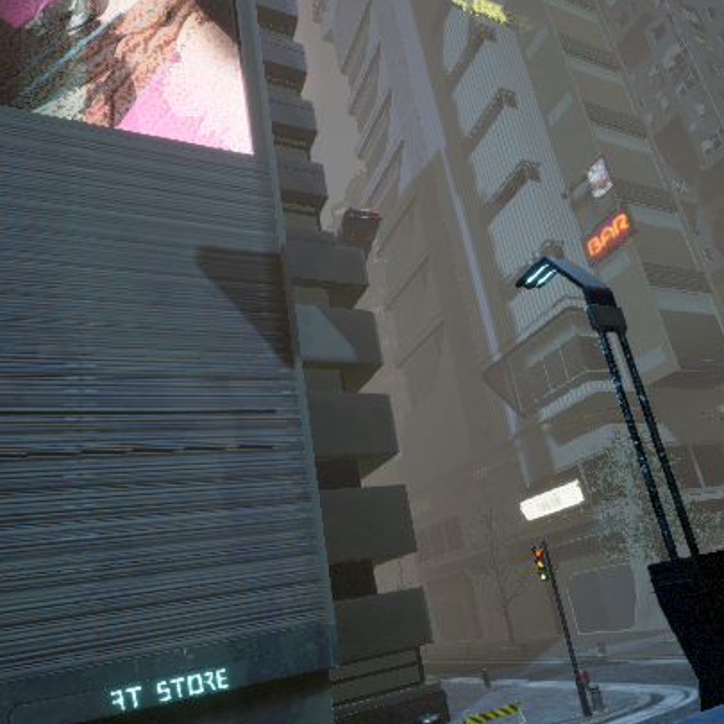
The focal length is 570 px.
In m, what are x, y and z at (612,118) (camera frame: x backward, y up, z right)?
(-37.06, 15.45, 16.16)

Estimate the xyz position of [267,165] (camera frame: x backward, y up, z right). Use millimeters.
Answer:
(-16457, 5328, -2541)

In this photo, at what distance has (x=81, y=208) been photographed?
45.2 feet

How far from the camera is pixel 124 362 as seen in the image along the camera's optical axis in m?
12.5

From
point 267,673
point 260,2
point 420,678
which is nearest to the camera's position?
point 267,673

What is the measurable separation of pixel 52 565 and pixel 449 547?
36226mm

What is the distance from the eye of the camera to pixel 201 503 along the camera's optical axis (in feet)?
38.5

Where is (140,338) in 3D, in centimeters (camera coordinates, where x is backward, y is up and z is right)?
(-1286, 44, -476)

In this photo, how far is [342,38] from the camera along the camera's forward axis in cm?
6611

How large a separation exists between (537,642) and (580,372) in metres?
15.2

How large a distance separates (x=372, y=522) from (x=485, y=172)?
1207 inches

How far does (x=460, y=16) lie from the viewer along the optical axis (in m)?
43.7

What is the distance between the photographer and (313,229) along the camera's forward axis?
20045 millimetres

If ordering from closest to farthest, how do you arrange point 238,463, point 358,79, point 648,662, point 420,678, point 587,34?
1. point 238,463
2. point 420,678
3. point 648,662
4. point 587,34
5. point 358,79

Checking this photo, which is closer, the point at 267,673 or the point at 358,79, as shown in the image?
the point at 267,673

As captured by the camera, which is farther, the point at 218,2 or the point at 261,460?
the point at 218,2

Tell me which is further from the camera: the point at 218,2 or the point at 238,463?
the point at 218,2

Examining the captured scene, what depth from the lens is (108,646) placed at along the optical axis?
10060 millimetres

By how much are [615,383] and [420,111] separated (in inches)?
1870

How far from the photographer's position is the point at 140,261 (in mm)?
13699

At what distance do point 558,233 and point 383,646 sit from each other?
27.5 metres

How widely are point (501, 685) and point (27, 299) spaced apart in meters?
18.1

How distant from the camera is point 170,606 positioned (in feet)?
35.0
